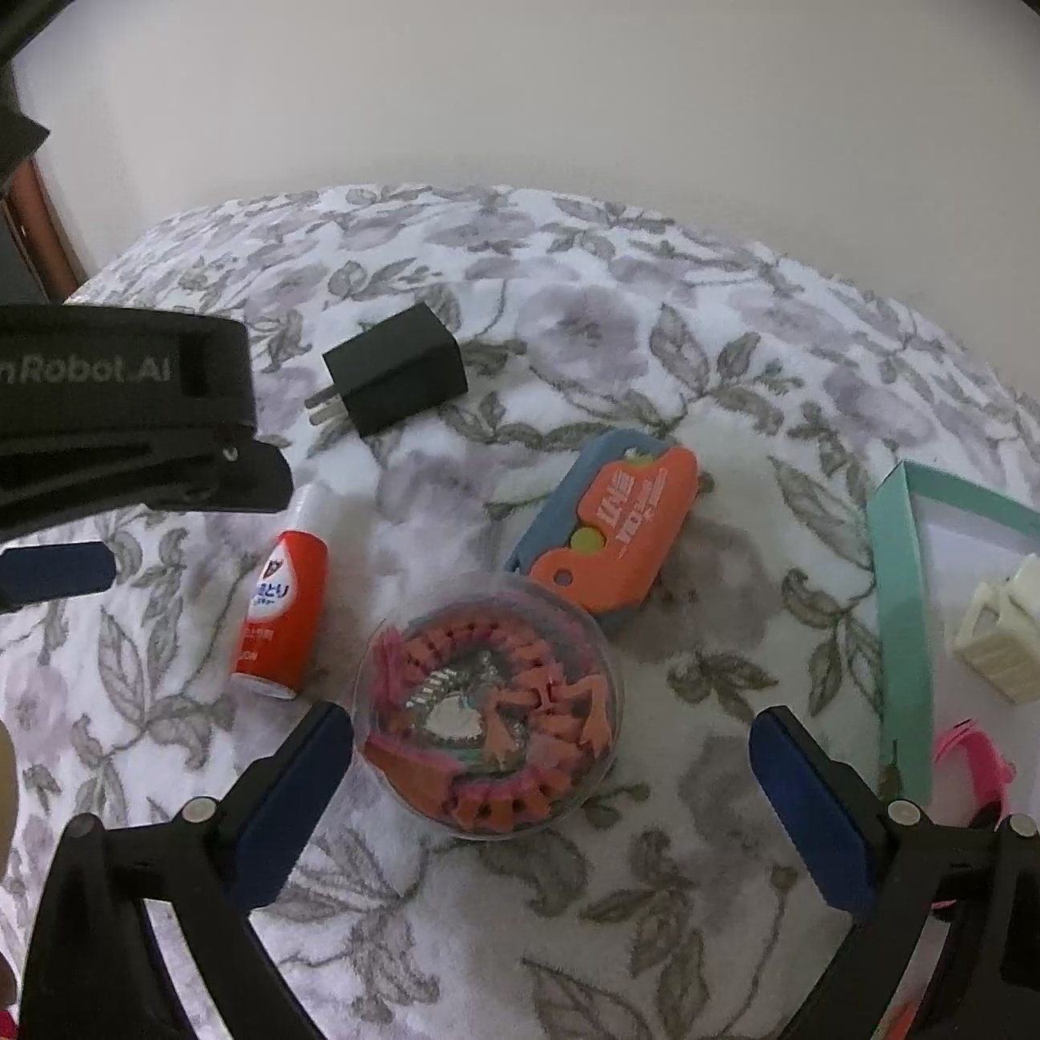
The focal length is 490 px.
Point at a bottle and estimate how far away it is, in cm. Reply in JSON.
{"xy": [278, 634], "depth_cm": 13.7}
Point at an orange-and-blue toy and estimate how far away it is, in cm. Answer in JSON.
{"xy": [598, 543], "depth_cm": 15.1}
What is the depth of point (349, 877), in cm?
12.0
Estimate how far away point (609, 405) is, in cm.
20.4
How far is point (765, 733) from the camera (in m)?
0.10
